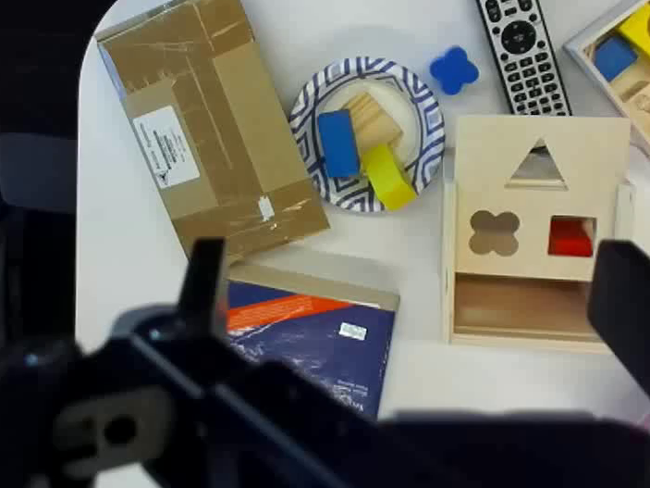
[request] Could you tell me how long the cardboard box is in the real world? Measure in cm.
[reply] 25.2cm
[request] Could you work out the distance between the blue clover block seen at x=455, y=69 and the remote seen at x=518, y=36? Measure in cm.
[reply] 6.1cm
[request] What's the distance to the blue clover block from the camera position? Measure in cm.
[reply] 60.7cm
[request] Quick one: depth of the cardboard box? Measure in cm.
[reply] 64.0cm
